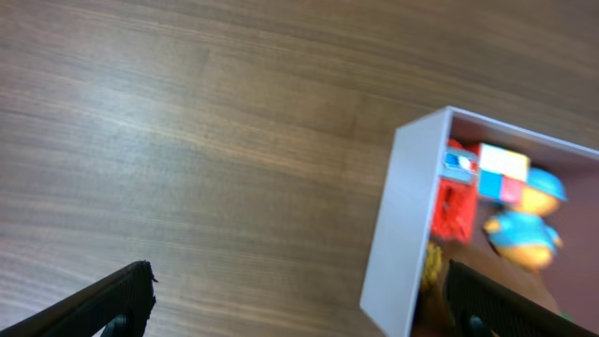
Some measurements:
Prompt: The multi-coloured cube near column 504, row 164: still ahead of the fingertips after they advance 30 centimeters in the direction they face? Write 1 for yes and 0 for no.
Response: 0

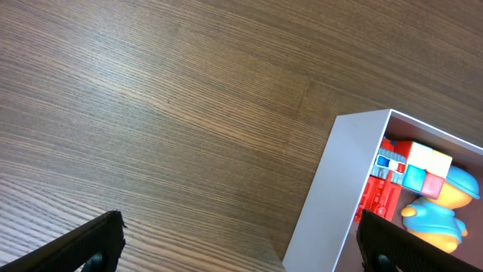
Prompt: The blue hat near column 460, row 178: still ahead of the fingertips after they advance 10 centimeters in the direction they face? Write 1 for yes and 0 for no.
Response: 1

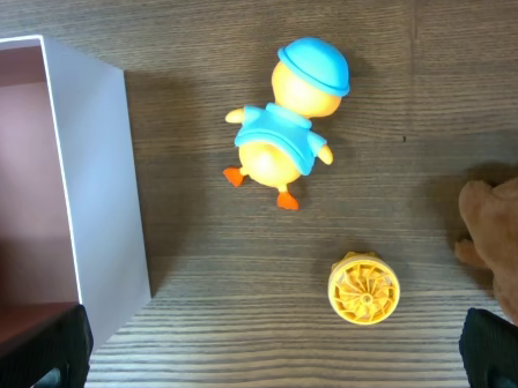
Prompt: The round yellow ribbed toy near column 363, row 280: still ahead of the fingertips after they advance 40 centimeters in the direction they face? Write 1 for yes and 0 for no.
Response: 0

